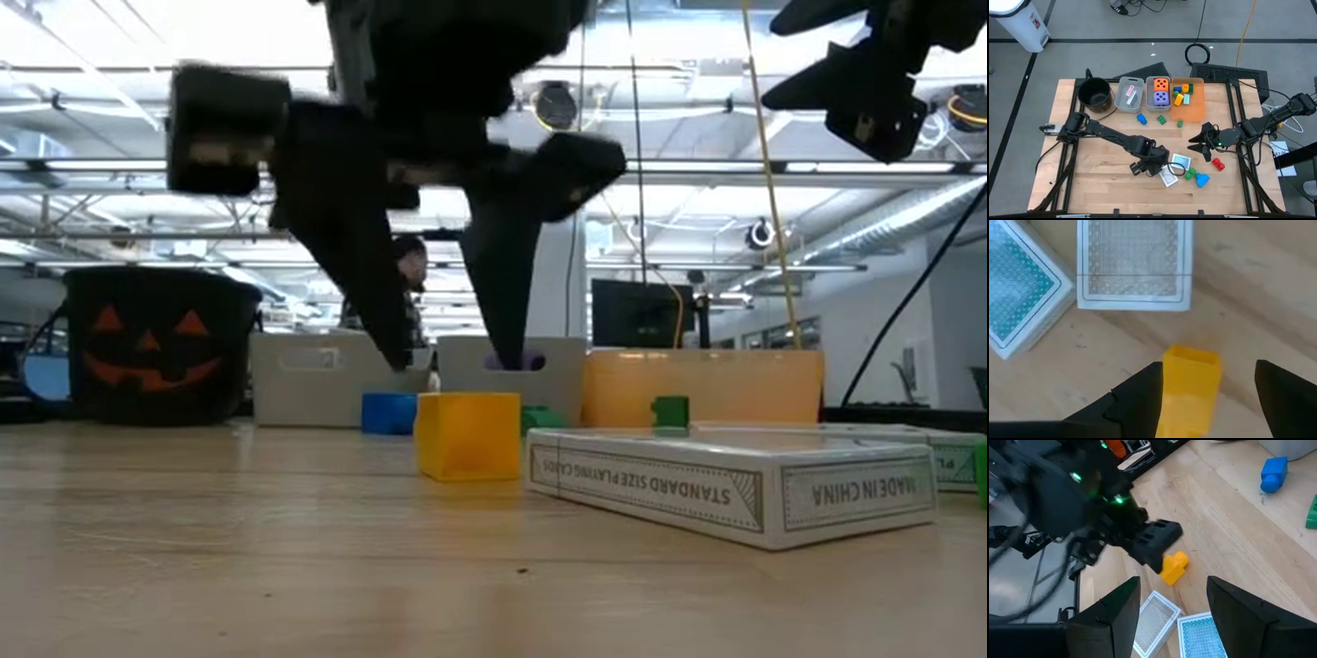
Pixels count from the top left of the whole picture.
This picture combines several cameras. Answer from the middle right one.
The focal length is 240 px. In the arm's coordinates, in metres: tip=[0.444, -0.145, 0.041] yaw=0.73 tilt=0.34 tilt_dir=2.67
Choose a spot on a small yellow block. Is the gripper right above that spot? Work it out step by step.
Small yellow block: at (1187, 398)
Spot straight below the gripper: (1209, 361)
Offset right in the image ≈ -0.010 m
Offset up in the image ≈ -0.019 m
Image right, in the arm's axes = (cos(yaw), sin(yaw)) = (cos(0.73), sin(0.73)) = (0.745, 0.667)
Image up, in the arm's axes = (-sin(yaw), cos(yaw)) = (-0.667, 0.745)
Move = offset right · image right + offset up · image up = -0.010 · (0.745, 0.667) + (-0.019) · (-0.667, 0.745) = (0.005, -0.021) m
Target = tip + move = (0.444, -0.145) + (0.005, -0.021) = (0.449, -0.166) m
Length of the move = √(0.005² + (-0.021)²) = 0.022 m
Lined up (within 0.02 m)? 0.022 ≥ 0.02, so no
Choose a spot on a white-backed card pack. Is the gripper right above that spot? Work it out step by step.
White-backed card pack: at (1133, 250)
Spot straight below the gripper: (1209, 361)
Offset right in the image ≈ -0.042 m
Offset up in the image ≈ 0.060 m
Image right, in the arm's axes = (cos(yaw), sin(yaw)) = (cos(0.73), sin(0.73)) = (0.745, 0.667)
Image up, in the arm's axes = (-sin(yaw), cos(yaw)) = (-0.667, 0.745)
Move = offset right · image right + offset up · image up = -0.042 · (0.745, 0.667) + 0.060 · (-0.667, 0.745) = (-0.071, 0.017) m
Target = tip + move = (0.444, -0.145) + (-0.071, 0.017) = (0.373, -0.128) m
Length of the move = √((-0.071)² + 0.017²) = 0.073 m
Lined up (within 0.02 m)? 0.073 ≥ 0.02, so no
